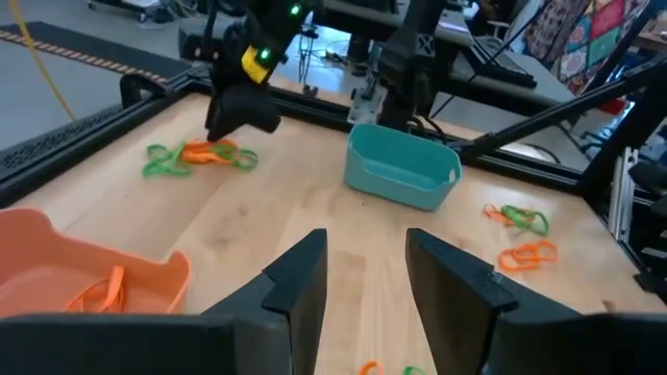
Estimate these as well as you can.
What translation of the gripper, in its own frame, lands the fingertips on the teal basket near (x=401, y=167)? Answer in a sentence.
It's 0.088 m right, 0.087 m down and 0.400 m forward in the gripper's frame.
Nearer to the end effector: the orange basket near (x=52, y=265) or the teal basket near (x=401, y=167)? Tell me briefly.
Nearer: the orange basket
